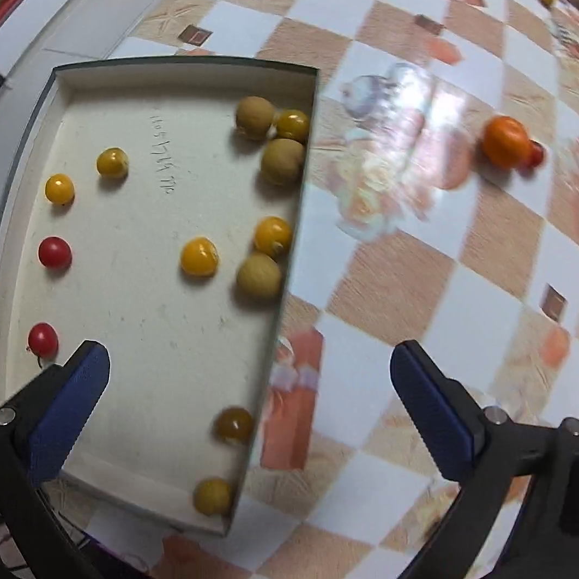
**Question:** For the red tomato seen at <55, 253> to end up at the yellowish fruit seen at <273, 234>, does it shift right or left?
**Answer:** right

**Question:** To end up at the shallow white tray seen at <188, 352>, should the orange seen at <506, 145> be nudged left or right?
**Answer:** left

**Question:** Is the yellowish fruit seen at <273, 234> too wide for a 0.046 metres grip? (yes/no)
**Answer:** no

**Question:** Should the shallow white tray seen at <188, 352> go down or up in the frame in order to reach the yellowish fruit seen at <273, 234>?
**Answer:** up

**Question:** In the wrist camera image, which vertical direction is the orange seen at <506, 145> from the shallow white tray seen at <188, 352>? Reply with down or up.
**Answer:** up

**Question:** If the red tomato seen at <55, 253> were slid to the orange seen at <506, 145>, which way would it move in the image, down or up?
**Answer:** up

